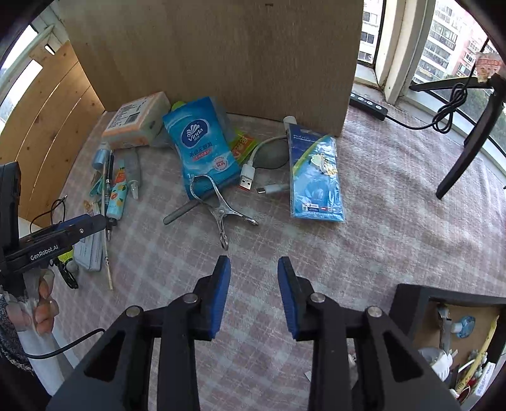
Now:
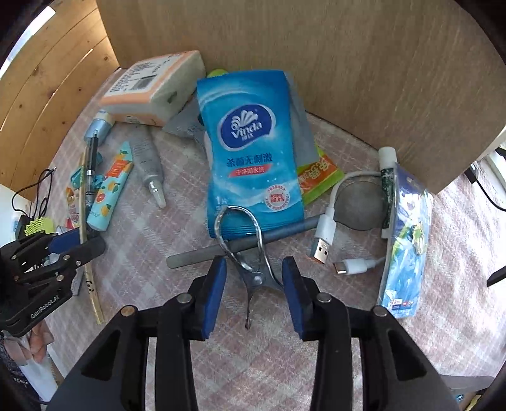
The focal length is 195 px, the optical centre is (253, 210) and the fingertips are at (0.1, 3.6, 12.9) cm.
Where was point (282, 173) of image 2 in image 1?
[219, 149]
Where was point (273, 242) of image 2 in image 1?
[224, 188]
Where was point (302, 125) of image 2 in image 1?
[226, 122]
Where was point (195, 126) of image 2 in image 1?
[169, 140]
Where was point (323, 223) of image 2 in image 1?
[244, 168]
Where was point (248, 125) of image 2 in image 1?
[195, 131]
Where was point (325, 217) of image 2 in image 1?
[246, 165]
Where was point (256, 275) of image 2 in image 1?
[220, 209]
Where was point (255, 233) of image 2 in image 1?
[213, 186]
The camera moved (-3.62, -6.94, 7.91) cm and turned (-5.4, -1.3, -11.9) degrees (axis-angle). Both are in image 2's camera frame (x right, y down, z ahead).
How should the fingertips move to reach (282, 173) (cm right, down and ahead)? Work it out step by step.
In image 1: (219, 149)
Lens distortion: too large to triangulate
Depth by eye ~ 12.0 cm
Right of the camera = (x - centre x) * depth / focal length = (282 - 253) * 12.0 / 195 = 1.8 cm
Down from the camera = (y - centre y) * depth / focal length = (173 - 210) * 12.0 / 195 = -2.3 cm
Offset = (right, down, depth) - fingertips = (1.8, -2.3, 12.0) - (0.1, 3.6, 12.9) = (1.7, -5.9, -0.9) cm
Between the fingers? no
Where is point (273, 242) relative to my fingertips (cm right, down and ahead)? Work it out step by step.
In image 1: (224, 188)
Lens distortion: small
Corrected for the turn = (224, 188) rotated by (5.4, 1.3, 11.9) degrees = (235, 164)
Parallax in y = 164 - 242 = -78 px
Pixels from centre = 164 - 210 = -46 px
Depth = (focal length * move down - pixels from centre * move ahead) / parallax = (195 * (-6.94) - (-46) * 7.91) / (-78) = (-1353.3 - (-363.86)) / (-78) = -989.44 / (-78) = 12.7 cm
Right of the camera = (x - centre x) * depth / focal length = (273 - 253) * 12.7 / 195 = 1.3 cm
Down from the camera = (y - centre y) * depth / focal length = (242 - 210) * 12.7 / 195 = 2.1 cm
Offset = (right, down, depth) - fingertips = (1.3, 2.1, 12.7) - (0.1, 3.6, 12.9) = (1.2, -1.5, -0.2) cm
Between the fingers? maybe
